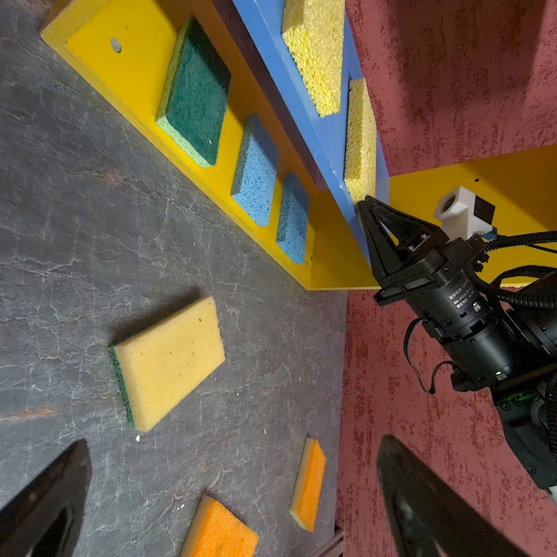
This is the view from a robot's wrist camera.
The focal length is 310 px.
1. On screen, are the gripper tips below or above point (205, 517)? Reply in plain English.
In the picture, the gripper tips are above point (205, 517).
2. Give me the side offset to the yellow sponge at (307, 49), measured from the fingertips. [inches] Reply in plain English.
To line the gripper up with the yellow sponge at (307, 49), it needs to move 2.0 in right.
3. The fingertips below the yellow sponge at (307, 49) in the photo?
Yes.
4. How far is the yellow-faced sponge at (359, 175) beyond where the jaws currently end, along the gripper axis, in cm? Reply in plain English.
The axial distance from the jaws to the yellow-faced sponge at (359, 175) is 25.4 cm.
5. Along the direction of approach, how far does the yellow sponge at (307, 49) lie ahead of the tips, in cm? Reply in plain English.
The forward distance from the fingertips along the approach axis to the yellow sponge at (307, 49) is 18.5 cm.
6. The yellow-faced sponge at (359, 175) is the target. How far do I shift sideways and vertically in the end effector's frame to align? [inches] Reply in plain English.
The in-plane displacement from the gripper axis to the yellow-faced sponge at (359, 175) amounts to 5.0 in right and 1.3 in up.
